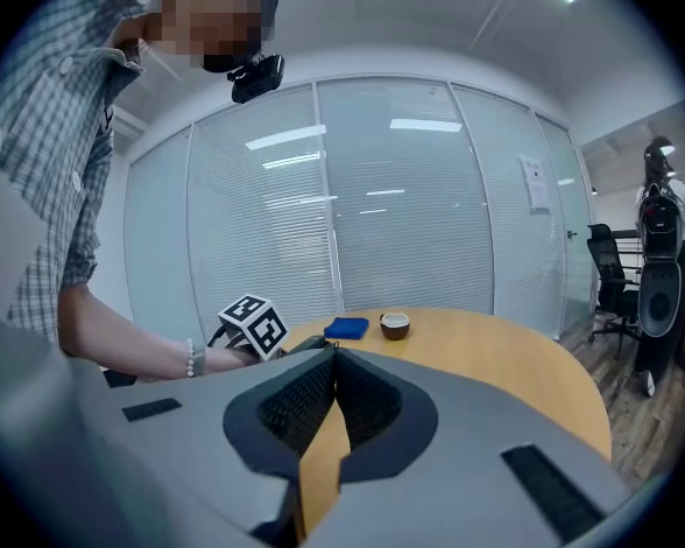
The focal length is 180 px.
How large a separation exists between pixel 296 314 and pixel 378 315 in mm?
523

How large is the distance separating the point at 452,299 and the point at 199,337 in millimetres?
1849

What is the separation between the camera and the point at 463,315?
25.53 inches

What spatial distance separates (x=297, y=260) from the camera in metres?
1.024

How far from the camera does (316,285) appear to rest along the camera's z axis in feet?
3.413

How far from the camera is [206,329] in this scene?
43.36 inches

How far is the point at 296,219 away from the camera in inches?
39.16

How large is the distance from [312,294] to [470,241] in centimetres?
104.9

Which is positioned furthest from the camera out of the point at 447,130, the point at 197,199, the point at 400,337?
the point at 197,199

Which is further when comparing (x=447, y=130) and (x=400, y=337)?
(x=447, y=130)

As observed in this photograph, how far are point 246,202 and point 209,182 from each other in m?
0.381

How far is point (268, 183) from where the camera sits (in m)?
0.969

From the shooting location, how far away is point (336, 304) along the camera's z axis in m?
1.047

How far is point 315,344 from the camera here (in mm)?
367

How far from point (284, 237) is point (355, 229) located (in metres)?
0.427

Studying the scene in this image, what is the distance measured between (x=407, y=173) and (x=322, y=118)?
0.667m

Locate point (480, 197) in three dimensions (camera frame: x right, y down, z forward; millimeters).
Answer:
(921, -495, 935)

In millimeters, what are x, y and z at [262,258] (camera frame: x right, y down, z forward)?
(-494, -95, 1027)

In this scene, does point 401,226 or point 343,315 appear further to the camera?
point 401,226

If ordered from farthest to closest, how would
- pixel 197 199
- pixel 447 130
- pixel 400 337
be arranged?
1. pixel 197 199
2. pixel 447 130
3. pixel 400 337

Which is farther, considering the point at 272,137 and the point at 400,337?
the point at 272,137

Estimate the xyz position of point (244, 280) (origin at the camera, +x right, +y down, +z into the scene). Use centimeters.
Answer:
(-63.5, 4.6, 104.7)

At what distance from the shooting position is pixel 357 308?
1.056m
